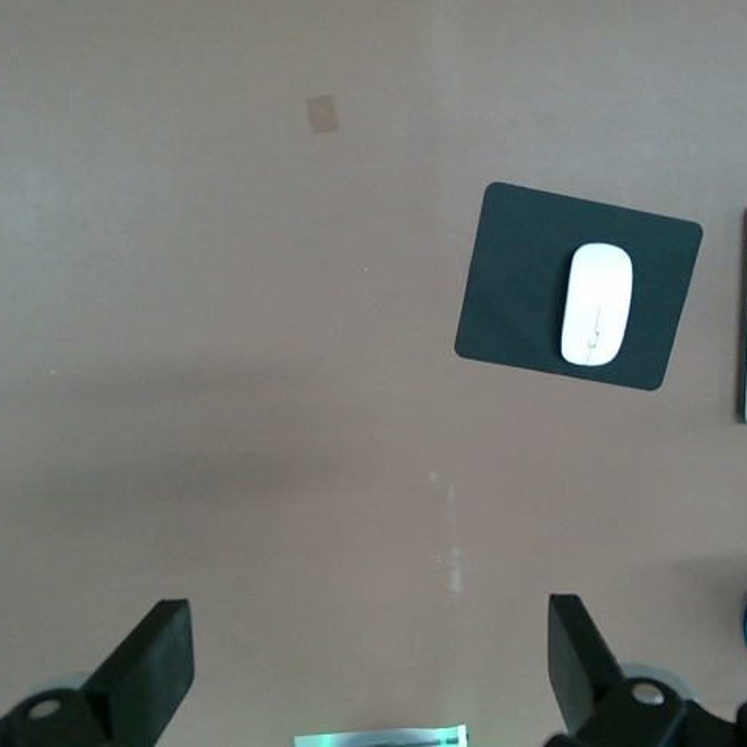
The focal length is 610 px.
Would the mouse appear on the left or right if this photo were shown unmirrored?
Right
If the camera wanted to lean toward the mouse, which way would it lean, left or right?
Right
